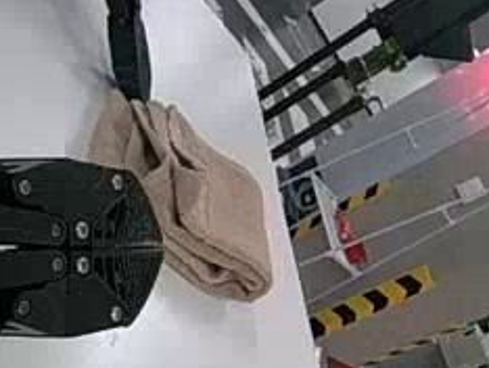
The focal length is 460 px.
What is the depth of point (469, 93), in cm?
265.9
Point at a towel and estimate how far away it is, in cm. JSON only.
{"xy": [224, 237], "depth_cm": 42.1}
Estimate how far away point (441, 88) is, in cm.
277.1
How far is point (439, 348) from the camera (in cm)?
659.4
